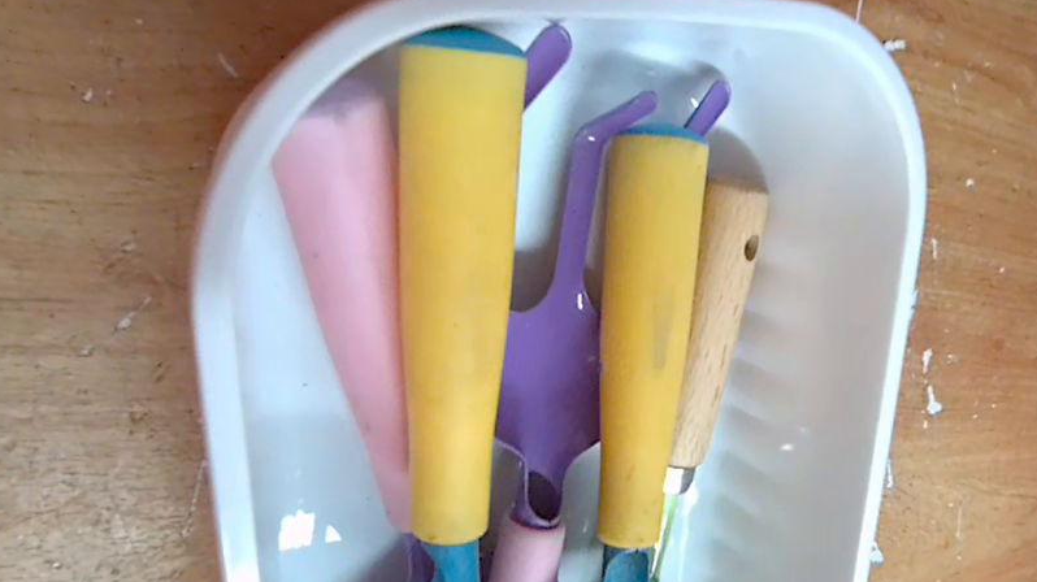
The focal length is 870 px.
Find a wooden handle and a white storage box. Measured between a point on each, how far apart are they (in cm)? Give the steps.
Wooden handle: pixel (738, 204), depth ≈ 23.7 cm
White storage box: pixel (816, 129), depth ≈ 22.5 cm
Gap across the image ≈ 2.5 cm
Depth gap = 23.7 - 22.5 = 1.2 cm
Distance = sqrt(gap across the image^2 + depth gap^2) = sqrt(2.5^2 + 1.2^2) = 2.8 cm
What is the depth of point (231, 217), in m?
0.130
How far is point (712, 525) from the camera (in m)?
0.294
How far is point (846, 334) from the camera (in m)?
0.238
